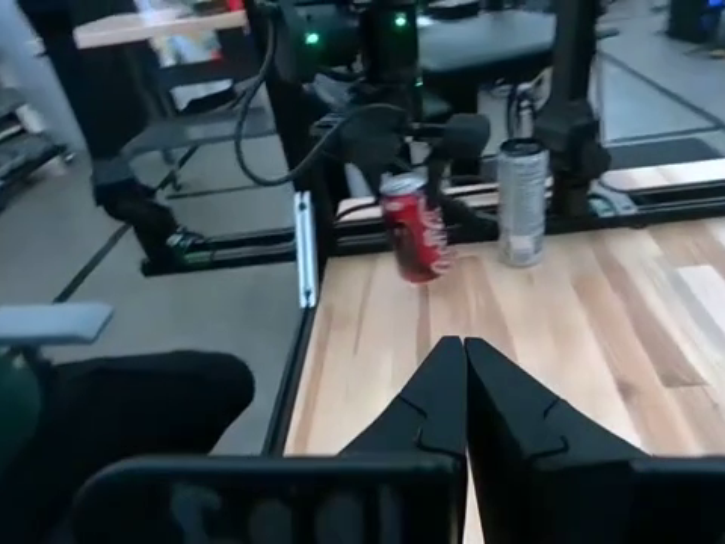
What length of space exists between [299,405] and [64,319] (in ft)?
2.95

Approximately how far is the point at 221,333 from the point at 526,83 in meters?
1.46

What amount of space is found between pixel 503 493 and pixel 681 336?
0.52m

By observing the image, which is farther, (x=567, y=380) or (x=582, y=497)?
(x=567, y=380)

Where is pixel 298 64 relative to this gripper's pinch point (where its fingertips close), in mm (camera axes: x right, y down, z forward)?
(-76, -194, 316)

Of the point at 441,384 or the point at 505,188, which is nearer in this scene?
the point at 441,384

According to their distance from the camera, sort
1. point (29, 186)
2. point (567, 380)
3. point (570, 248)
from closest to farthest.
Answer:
point (567, 380)
point (570, 248)
point (29, 186)

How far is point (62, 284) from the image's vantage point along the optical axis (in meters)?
2.67

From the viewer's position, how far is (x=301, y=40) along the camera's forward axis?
0.41 metres

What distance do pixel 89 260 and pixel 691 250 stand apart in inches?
116.00

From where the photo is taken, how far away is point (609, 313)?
527mm

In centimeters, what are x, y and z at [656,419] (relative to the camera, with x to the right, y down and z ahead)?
(26.1, 13.1, 40.8)

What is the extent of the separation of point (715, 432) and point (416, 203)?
0.35 meters

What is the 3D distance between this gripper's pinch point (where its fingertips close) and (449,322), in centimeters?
47.0

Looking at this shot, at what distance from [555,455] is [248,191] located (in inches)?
127.45

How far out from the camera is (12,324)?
1.19 metres

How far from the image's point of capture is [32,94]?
13.397 ft

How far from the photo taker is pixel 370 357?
54.7cm

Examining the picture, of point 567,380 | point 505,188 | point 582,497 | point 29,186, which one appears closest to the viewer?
point 582,497

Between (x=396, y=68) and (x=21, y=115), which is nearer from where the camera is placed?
(x=396, y=68)

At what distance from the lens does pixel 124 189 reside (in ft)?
2.35

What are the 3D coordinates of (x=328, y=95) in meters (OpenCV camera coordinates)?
(-0.032, -0.174, 0.492)

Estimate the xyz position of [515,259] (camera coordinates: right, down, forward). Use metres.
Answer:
(0.200, -0.017, 0.621)

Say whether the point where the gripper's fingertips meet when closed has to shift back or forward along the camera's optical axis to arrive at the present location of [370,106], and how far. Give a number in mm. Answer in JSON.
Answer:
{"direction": "forward", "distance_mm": 348}

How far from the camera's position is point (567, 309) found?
0.55 m

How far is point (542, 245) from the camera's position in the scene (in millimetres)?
659

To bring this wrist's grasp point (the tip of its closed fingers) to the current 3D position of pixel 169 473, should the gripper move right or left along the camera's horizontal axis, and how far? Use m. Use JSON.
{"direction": "left", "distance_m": 0.037}
